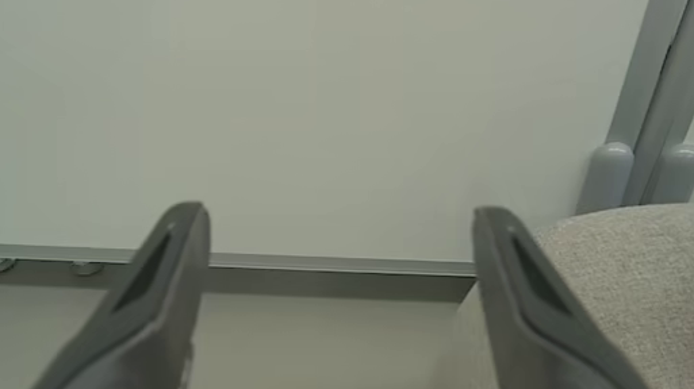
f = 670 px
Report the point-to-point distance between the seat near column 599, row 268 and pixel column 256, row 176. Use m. 0.390
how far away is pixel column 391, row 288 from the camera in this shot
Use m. 0.799
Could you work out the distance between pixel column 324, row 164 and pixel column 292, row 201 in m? 0.056
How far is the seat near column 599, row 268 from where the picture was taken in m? 0.342
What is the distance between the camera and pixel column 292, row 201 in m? 0.679
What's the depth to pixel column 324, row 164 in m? 0.654
